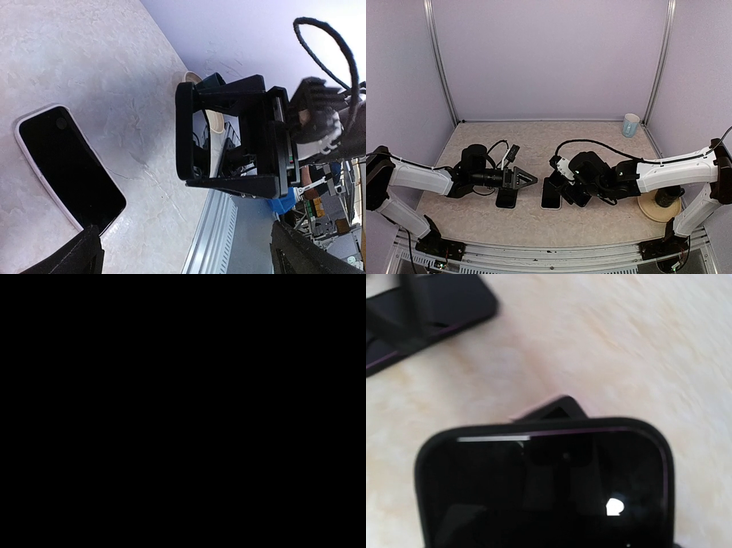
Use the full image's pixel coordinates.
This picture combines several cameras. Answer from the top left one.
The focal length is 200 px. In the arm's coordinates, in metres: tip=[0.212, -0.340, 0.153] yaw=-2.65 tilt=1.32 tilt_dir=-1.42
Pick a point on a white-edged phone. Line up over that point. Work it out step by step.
White-edged phone: at (68, 171)
Where the gripper would land: (73, 246)
Gap right in the image ≈ -0.028 m
Gap up in the image ≈ 0.073 m
Image right, in the arm's axes = (cos(yaw), sin(yaw)) = (cos(-2.65), sin(-2.65)) = (-0.882, -0.472)
Image up, in the arm's axes = (-sin(yaw), cos(yaw)) = (0.472, -0.882)
Move = gap right × image right + gap up × image up = -0.028 × (-0.882, -0.472) + 0.073 × (0.472, -0.882) = (0.059, -0.051) m
New position = tip + move = (0.212, -0.340) + (0.059, -0.051) = (0.271, -0.391) m
Length of the move = √(0.059² + (-0.051)²) = 0.078 m
Lined up to begin with (within 0.02 m)? 0.078 ≥ 0.02, so no
